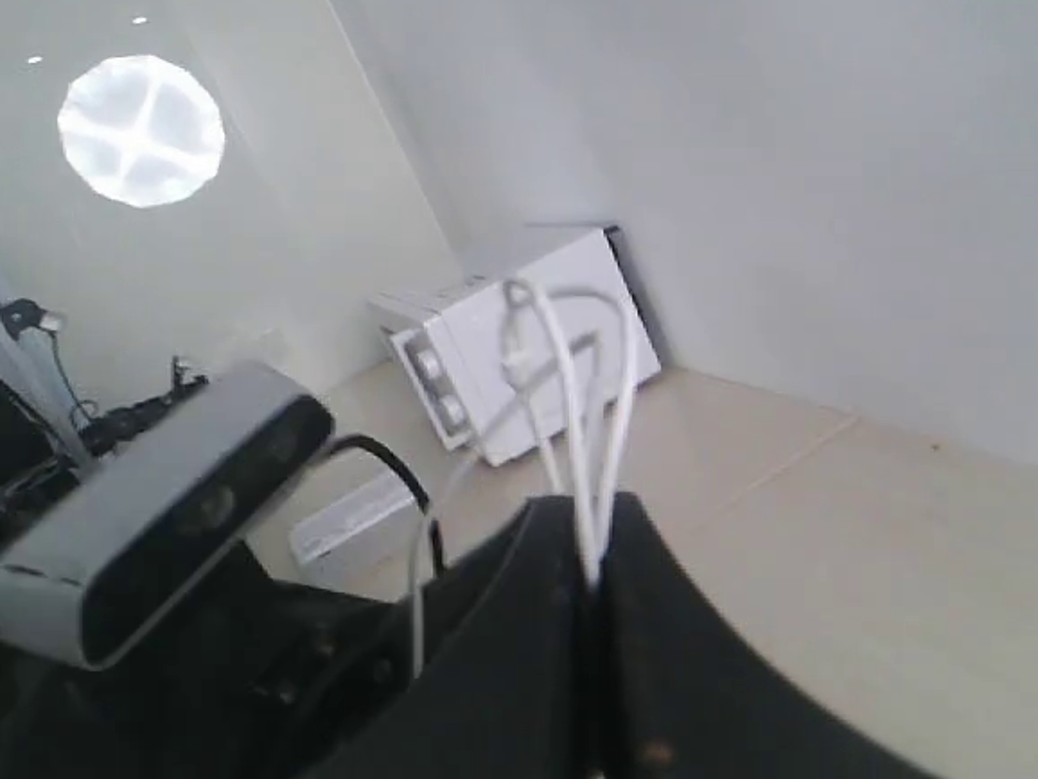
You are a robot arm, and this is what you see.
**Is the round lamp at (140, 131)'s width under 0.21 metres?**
no

